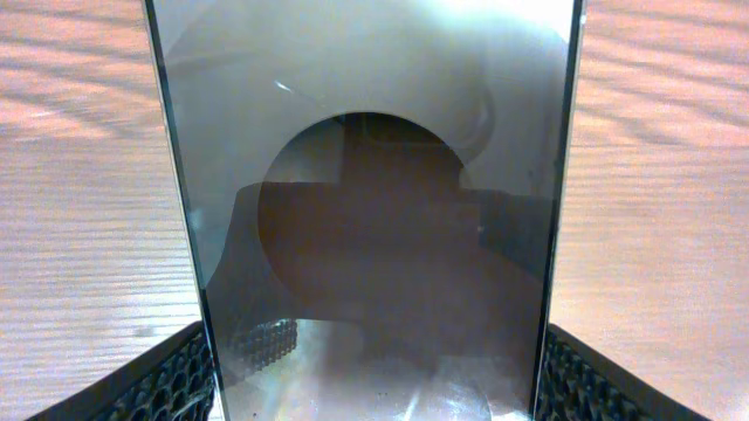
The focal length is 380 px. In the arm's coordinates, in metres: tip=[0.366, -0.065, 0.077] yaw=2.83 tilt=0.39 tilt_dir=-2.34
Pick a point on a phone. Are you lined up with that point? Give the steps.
Phone: pixel (368, 115)
Going straight down, the gripper lands at: (373, 345)
Gap right in the picture ≈ -0.004 m
Gap up in the picture ≈ 0.055 m
Picture right, in the arm's axes = (cos(yaw), sin(yaw)) = (cos(2.83), sin(2.83)) = (-0.952, 0.307)
Picture up, in the arm's axes = (-sin(yaw), cos(yaw)) = (-0.307, -0.952)
Move = gap right * picture right + gap up * picture up = -0.004 * (-0.952, 0.307) + 0.055 * (-0.307, -0.952) = (-0.013, -0.054) m
Goal = tip + move = (0.366, -0.065) + (-0.013, -0.054) = (0.353, -0.119) m
Distance to move = sqrt((-0.013)^2 + (-0.054)^2) = 0.056 m
Lined up (within 0.02 m)? 0.056 >= 0.02, so no
